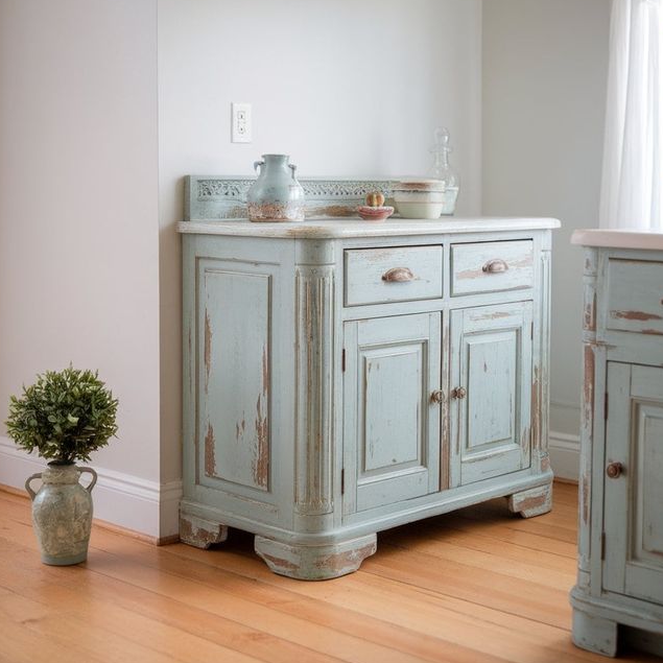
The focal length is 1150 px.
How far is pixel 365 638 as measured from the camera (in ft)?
8.23

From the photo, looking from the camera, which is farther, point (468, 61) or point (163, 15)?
point (468, 61)

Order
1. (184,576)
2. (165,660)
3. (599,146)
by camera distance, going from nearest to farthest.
1. (165,660)
2. (184,576)
3. (599,146)

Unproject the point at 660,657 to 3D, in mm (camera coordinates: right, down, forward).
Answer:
(686, 679, 2396)

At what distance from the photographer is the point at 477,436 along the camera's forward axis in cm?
335

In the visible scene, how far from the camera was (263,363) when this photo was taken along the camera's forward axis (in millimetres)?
2999

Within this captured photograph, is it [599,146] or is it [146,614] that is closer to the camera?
[146,614]

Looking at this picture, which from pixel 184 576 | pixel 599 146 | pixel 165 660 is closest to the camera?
pixel 165 660

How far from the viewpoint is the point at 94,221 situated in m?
3.37

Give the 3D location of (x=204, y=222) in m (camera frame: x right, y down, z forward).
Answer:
(-0.35, -0.30, 3.15)

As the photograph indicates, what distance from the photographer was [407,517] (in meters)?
3.14

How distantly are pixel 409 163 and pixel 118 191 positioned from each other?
1067mm

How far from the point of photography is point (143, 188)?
3.18 metres

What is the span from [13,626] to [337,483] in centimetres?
86

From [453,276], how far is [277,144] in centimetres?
67

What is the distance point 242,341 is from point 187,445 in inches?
15.4

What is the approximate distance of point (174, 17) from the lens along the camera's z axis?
123 inches

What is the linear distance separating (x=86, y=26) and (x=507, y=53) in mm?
1530

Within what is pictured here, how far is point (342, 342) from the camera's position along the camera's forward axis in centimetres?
294

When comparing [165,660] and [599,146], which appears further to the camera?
[599,146]

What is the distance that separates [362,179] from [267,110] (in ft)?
1.36

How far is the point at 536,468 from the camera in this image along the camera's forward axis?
356 centimetres

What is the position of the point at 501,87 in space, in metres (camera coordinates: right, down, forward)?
(0.61, -0.87, 4.11)
